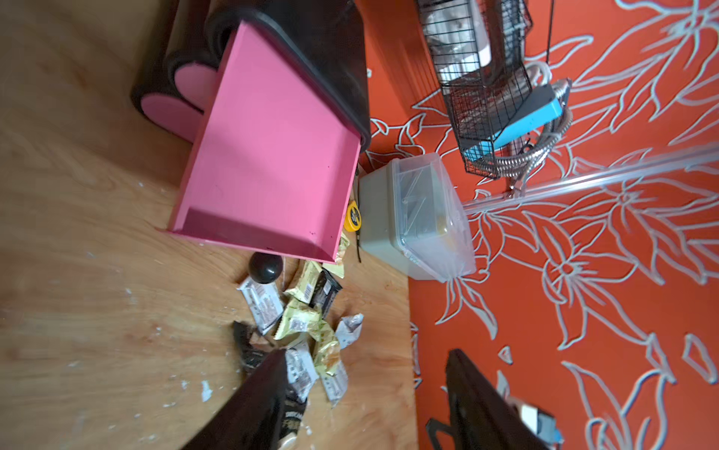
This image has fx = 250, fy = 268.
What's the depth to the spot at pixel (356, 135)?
306 millimeters
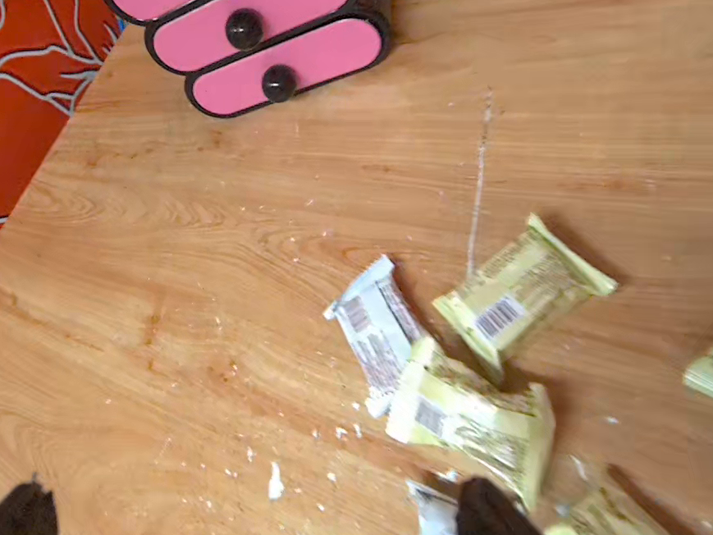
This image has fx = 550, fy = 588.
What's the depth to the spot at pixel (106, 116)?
624 millimeters
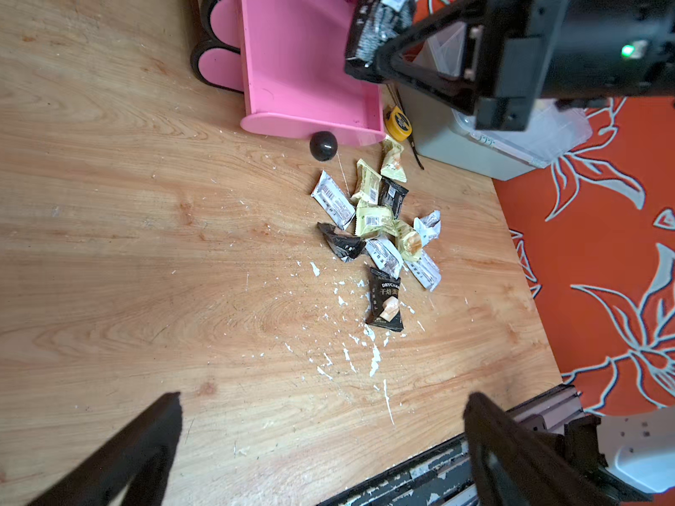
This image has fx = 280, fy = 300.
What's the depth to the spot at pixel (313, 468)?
291 millimeters
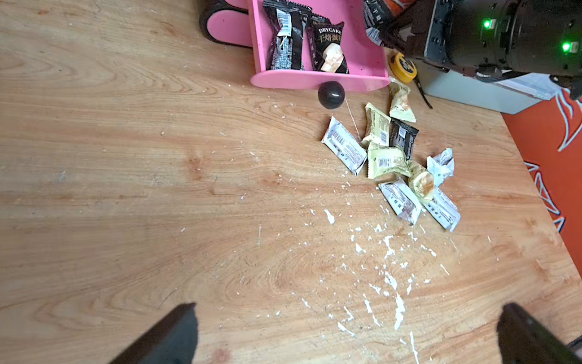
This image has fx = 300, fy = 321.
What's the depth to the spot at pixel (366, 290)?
363 millimeters
